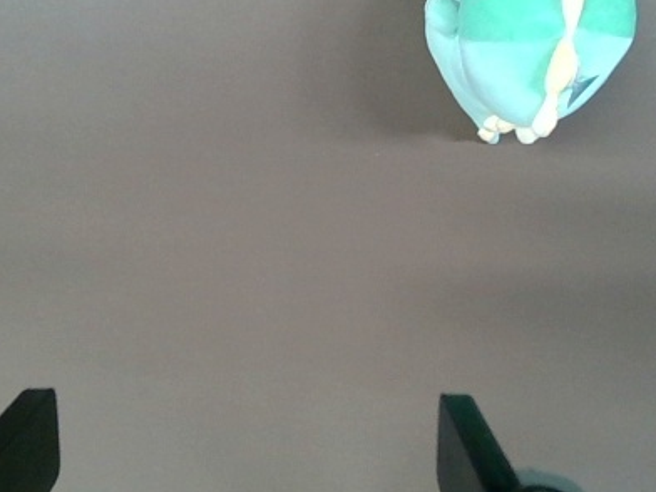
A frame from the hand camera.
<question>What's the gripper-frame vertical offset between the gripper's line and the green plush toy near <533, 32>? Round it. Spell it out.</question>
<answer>up by five inches</answer>
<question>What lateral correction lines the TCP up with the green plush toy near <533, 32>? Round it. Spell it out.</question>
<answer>right by six inches</answer>
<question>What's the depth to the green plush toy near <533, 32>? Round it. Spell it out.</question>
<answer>fifteen inches</answer>
